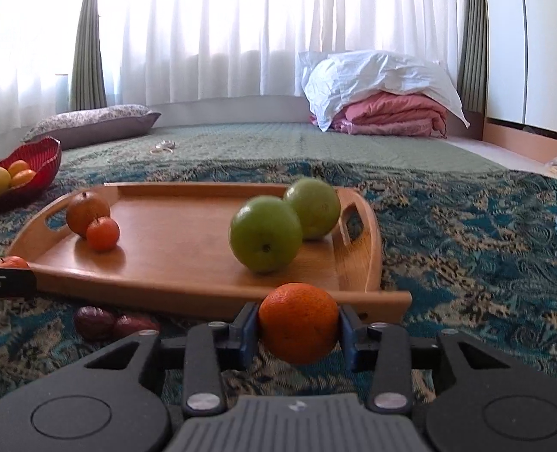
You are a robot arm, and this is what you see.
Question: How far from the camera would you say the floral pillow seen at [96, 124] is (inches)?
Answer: Roughly 48.7 inches.

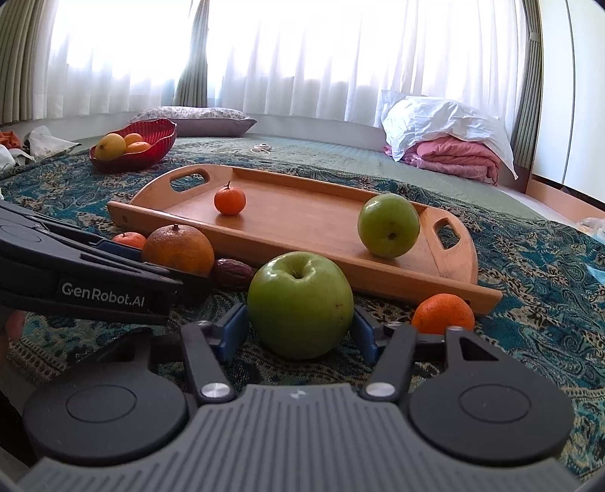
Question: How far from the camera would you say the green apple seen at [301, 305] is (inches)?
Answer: Roughly 4.4 inches.

